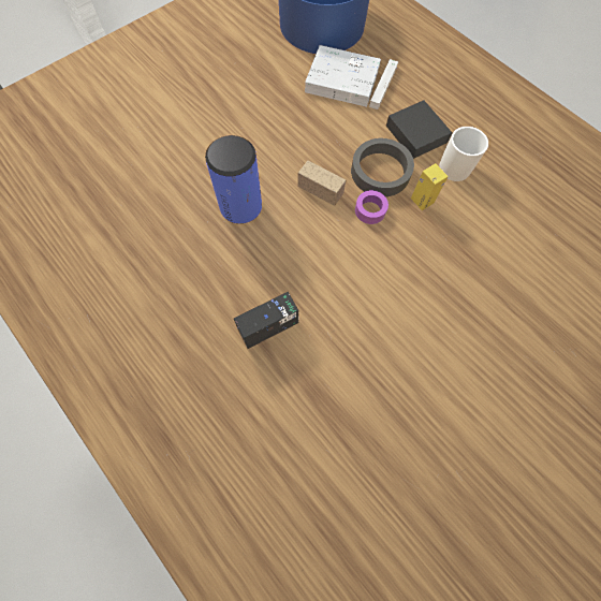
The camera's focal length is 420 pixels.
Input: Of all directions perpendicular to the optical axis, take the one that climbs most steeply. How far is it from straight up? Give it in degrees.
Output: 69°.
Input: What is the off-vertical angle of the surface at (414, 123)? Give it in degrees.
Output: 90°.
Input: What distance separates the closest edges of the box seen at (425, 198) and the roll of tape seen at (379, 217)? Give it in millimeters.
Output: 45 mm.
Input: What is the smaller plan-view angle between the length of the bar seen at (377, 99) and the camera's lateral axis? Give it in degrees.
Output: 68°.
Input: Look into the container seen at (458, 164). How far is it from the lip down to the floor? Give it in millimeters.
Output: 58 mm.
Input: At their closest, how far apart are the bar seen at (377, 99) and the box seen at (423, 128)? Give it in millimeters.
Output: 37 mm.
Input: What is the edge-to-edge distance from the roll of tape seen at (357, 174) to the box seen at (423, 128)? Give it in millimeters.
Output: 12 mm.
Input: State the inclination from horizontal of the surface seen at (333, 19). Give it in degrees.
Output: 89°.
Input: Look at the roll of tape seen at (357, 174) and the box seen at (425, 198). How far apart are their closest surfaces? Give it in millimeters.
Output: 19 mm.
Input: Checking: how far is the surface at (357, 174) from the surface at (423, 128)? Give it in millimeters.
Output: 145 mm.
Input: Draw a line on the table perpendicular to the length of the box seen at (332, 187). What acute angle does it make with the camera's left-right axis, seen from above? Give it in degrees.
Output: 60°.
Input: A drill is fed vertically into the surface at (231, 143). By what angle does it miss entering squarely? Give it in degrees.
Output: 0°.
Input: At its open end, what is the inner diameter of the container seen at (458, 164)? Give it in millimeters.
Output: 51 mm.
